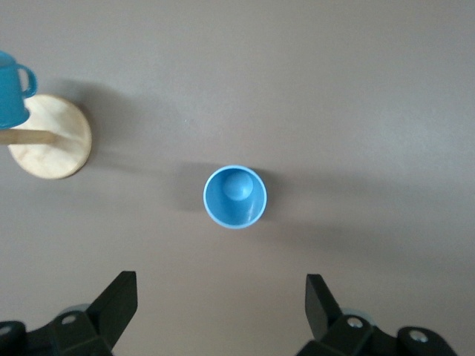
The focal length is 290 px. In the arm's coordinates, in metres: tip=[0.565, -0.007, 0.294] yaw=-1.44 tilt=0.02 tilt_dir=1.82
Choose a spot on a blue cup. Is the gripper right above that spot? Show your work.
Blue cup: at (234, 194)
Going straight down, the gripper lands at: (237, 205)
Offset right in the picture ~ -0.004 m
Offset up in the picture ~ 0.014 m
Picture right, in the arm's axes = (cos(yaw), sin(yaw)) = (cos(-1.44), sin(-1.44)) = (0.130, -0.991)
Picture up, in the arm's axes = (-sin(yaw), cos(yaw)) = (0.991, 0.130)
Move = offset right * picture right + offset up * picture up = -0.004 * (0.130, -0.991) + 0.014 * (0.991, 0.130) = (0.013, 0.006) m
Target = tip + move = (0.565, -0.007) + (0.013, 0.006) = (0.578, -0.001) m
Distance to move = sqrt(0.013**2 + 0.006**2) = 0.014 m
Lined up (within 0.02 m)? 0.014 < 0.02, so yes
